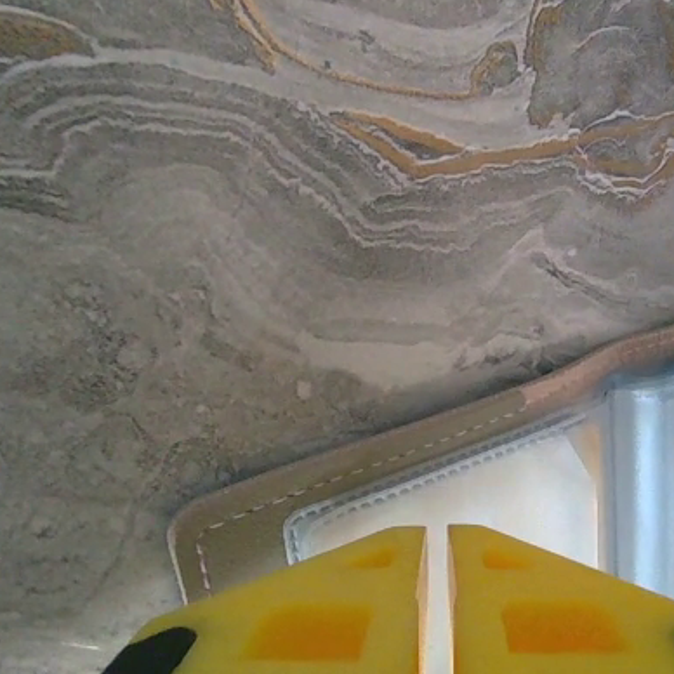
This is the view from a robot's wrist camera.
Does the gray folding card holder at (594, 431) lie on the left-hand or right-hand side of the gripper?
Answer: right
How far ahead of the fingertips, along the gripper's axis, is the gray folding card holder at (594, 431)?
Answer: around 1.5 inches
